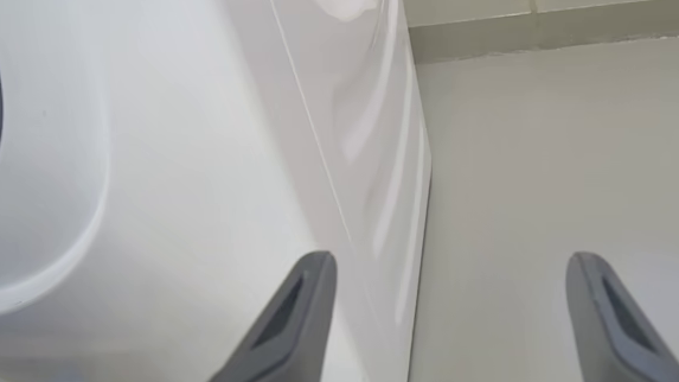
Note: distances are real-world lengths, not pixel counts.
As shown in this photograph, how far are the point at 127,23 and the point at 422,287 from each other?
443 millimetres

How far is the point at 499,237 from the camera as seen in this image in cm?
65.6

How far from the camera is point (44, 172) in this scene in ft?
1.171

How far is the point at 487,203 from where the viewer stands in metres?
0.708

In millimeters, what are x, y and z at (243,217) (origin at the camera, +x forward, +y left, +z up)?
(325, 51, -14)

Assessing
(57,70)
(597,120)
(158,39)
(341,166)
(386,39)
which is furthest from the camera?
(597,120)

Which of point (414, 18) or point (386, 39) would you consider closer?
point (386, 39)

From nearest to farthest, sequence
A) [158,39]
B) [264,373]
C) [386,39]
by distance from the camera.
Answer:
[264,373] < [158,39] < [386,39]

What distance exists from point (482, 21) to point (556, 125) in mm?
272

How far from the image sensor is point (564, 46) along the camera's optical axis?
3.196 ft

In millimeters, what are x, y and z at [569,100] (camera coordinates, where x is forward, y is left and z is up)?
(838, -339, 135)

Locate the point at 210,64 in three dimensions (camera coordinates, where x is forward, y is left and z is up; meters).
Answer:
(0.265, 0.056, 0.055)

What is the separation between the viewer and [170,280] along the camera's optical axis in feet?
1.227

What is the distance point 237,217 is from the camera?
326 mm

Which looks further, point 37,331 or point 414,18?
point 414,18

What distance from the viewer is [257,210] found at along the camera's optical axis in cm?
31.9

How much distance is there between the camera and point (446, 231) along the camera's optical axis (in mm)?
686

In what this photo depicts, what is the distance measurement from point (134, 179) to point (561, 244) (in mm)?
460

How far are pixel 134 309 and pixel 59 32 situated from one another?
0.611 feet

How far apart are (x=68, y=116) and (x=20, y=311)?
0.560 feet

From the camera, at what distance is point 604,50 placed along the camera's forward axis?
36.52 inches

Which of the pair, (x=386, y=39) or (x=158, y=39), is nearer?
(x=158, y=39)

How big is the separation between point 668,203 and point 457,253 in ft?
0.817
